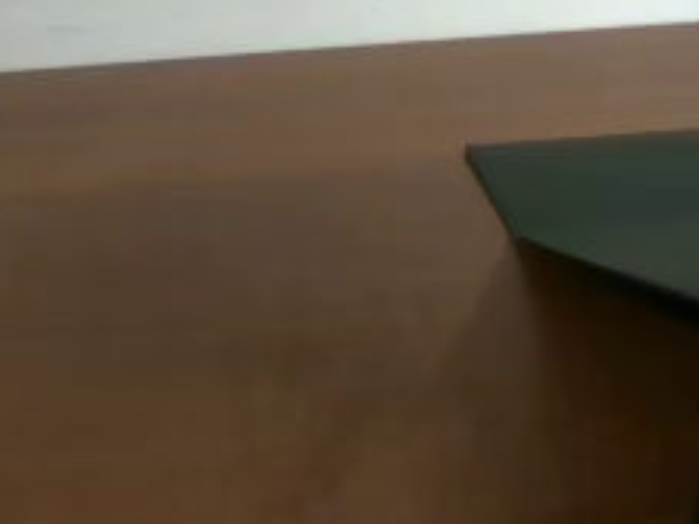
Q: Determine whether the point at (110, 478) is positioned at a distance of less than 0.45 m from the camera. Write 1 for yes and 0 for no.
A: 1
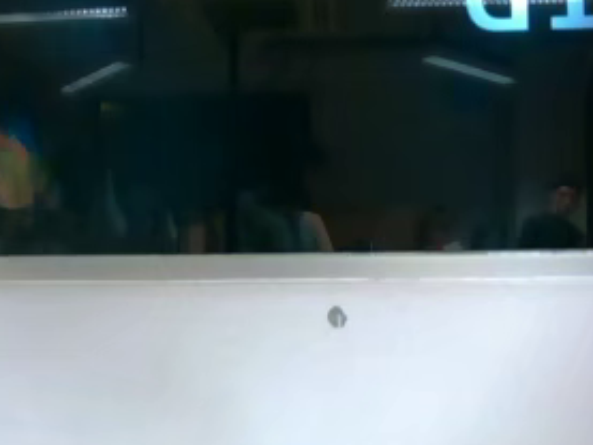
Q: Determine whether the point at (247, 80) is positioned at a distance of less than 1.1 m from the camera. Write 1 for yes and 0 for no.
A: 1
